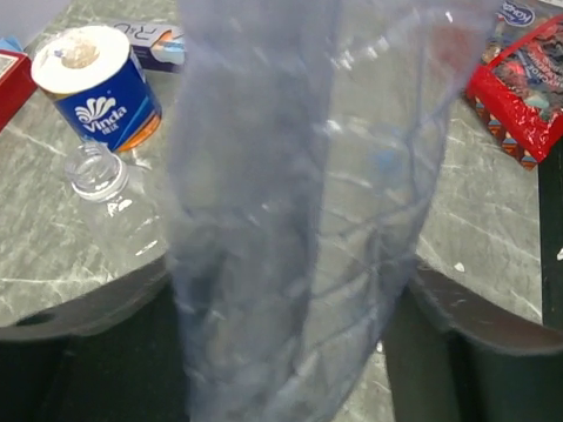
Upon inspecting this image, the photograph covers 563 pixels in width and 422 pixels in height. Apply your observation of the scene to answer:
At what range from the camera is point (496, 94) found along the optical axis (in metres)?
0.470

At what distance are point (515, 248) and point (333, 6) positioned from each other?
40.7 centimetres

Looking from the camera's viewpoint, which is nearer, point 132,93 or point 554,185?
point 554,185

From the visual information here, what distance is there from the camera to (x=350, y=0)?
8.3 centimetres

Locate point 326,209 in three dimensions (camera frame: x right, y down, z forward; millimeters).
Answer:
(10, 0, 100)

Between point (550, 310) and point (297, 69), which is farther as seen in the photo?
point (550, 310)

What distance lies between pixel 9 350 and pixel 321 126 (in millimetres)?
64

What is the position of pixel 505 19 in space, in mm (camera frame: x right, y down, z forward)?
(254, -217, 490)

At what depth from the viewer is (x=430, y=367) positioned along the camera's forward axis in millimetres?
77

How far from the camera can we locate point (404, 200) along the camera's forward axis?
9.9 cm

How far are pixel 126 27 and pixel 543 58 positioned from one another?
1.703ft

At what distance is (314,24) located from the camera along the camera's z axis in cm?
8.5

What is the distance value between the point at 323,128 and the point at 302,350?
57 mm

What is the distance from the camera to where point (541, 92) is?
0.460 meters

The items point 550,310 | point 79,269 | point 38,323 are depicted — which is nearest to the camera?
point 38,323

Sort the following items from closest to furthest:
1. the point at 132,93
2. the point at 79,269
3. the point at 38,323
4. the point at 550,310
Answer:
the point at 38,323, the point at 550,310, the point at 79,269, the point at 132,93

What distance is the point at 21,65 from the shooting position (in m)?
0.605

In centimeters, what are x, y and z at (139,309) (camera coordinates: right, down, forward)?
(-2.6, 1.8, 8.8)

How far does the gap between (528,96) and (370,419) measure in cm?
35.4

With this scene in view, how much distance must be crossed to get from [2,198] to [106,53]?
0.675 feet

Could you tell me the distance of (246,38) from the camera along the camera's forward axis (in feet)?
0.286

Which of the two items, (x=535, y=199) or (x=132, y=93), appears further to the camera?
(x=132, y=93)

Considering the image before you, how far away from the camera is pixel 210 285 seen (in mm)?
112
